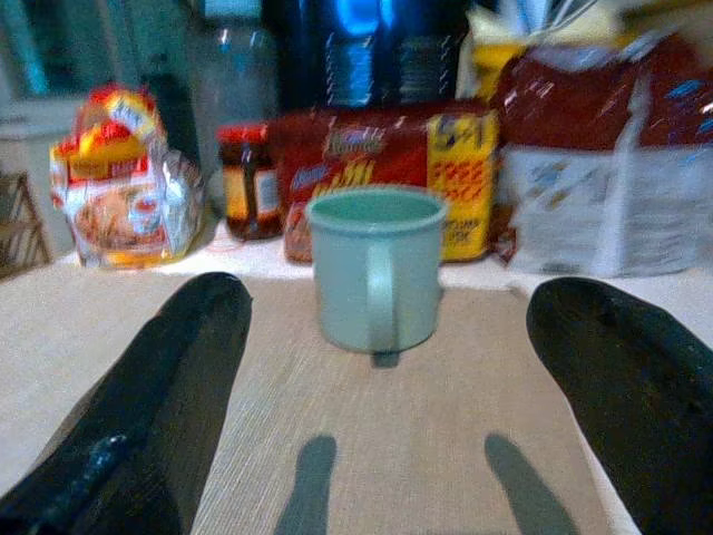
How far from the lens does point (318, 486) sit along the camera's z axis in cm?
18.4

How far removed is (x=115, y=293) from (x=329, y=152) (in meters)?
0.20

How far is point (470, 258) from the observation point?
37.7 centimetres

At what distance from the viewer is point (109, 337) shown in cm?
28.9

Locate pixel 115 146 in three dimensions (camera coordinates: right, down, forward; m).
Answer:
(-0.198, -0.096, 0.370)

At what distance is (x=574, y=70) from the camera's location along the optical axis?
1.031 feet

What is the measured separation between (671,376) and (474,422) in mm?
165

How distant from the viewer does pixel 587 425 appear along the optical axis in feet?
0.28

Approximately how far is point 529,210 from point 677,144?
0.345 ft

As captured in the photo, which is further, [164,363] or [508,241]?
[508,241]

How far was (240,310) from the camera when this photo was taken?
0.10 m

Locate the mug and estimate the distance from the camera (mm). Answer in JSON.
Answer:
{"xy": [373, 269], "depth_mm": 238}

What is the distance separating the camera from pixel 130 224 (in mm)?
381

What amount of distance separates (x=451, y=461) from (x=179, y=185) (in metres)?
0.32

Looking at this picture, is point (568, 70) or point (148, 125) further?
point (148, 125)

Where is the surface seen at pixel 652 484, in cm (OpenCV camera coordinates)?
(4.5, 3.4, 7.0)

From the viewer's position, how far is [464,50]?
1.492 feet

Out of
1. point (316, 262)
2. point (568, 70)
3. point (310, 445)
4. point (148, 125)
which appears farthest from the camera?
point (148, 125)
